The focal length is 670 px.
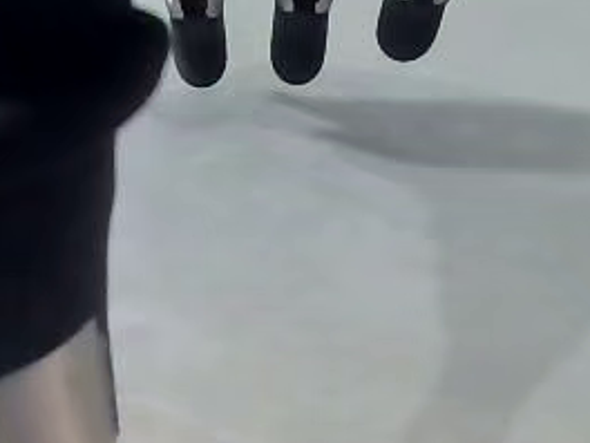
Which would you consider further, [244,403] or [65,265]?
[244,403]

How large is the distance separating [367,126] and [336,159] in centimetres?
1.5

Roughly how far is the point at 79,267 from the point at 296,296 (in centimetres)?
13.6

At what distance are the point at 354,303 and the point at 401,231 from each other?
26 mm

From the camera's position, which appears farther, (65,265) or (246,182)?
(246,182)

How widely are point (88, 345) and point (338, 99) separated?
15.6cm

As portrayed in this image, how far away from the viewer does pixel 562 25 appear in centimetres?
23.3

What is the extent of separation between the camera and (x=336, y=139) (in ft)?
0.683

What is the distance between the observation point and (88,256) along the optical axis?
6.5 centimetres

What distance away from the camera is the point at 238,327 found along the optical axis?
0.625 ft

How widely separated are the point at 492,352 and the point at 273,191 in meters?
0.080

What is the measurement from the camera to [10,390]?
0.061 meters

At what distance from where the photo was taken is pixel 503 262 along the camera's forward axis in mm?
211

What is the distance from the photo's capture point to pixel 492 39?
0.227m

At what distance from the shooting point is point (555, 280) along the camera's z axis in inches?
8.41

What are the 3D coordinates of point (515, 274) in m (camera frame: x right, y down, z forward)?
(0.066, 0.016, 0.211)

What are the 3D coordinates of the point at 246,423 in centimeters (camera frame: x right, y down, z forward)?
(-1.4, 5.6, 18.5)

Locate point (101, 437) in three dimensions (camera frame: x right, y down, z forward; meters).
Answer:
(-0.022, 0.025, 0.075)

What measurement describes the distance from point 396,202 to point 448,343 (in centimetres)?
4.4

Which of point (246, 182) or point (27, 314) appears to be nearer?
point (27, 314)

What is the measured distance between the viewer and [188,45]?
6.57 inches
